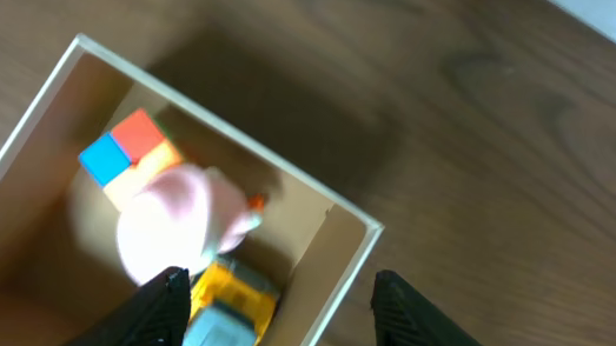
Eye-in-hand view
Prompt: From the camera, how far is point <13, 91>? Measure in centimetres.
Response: 26.3 centimeters

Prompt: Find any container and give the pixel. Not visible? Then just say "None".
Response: <1, 166>

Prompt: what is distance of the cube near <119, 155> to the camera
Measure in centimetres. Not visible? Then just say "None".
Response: 21.7 centimeters

